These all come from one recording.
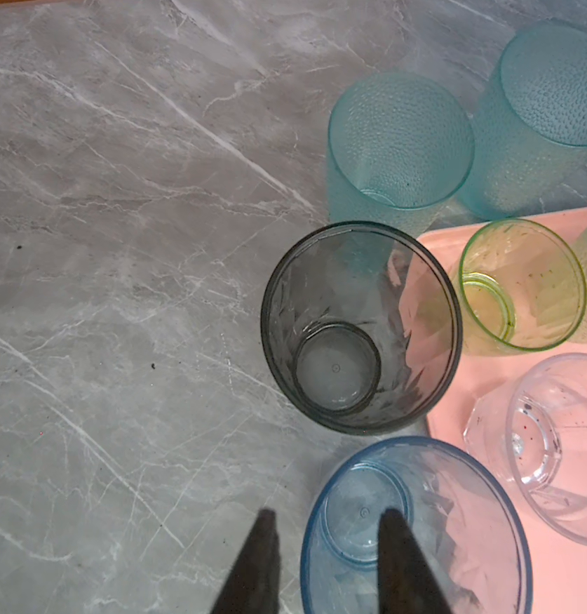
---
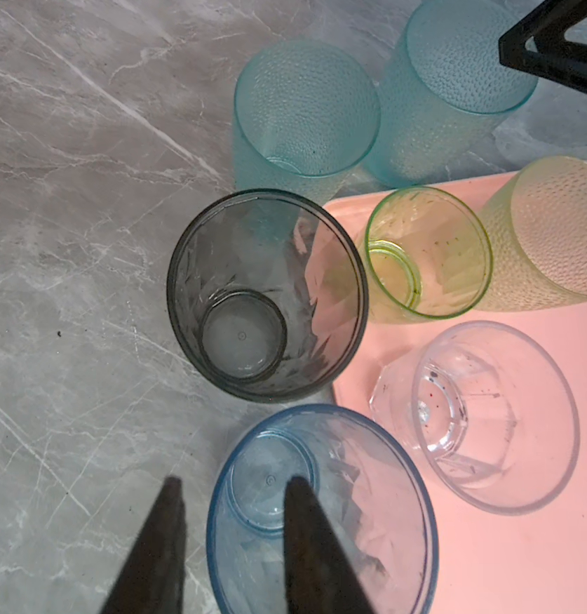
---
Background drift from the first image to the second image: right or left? left
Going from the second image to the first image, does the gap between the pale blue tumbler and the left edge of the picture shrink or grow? grow
